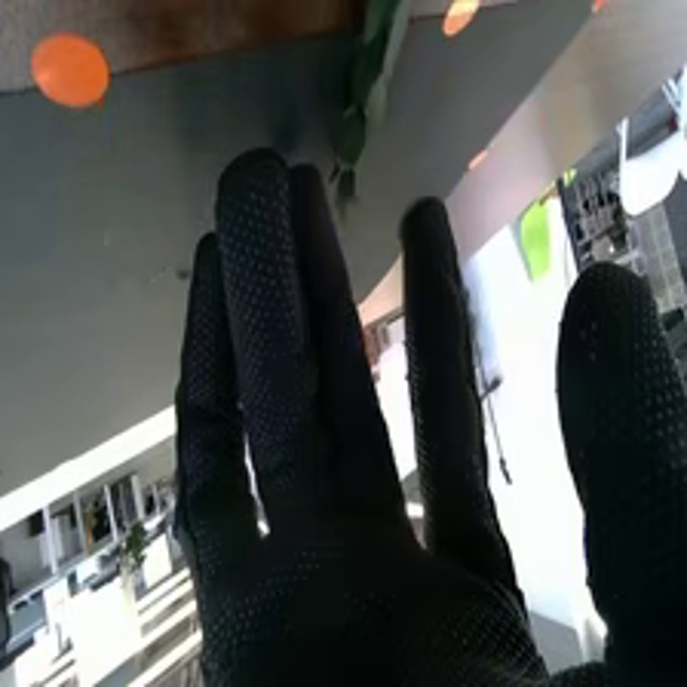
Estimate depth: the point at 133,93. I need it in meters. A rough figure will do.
0.08
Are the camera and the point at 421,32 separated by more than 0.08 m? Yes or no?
yes
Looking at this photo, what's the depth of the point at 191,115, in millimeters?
94
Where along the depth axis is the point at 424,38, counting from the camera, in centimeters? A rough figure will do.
11
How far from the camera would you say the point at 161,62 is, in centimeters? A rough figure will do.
8
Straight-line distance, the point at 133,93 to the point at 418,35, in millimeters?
82
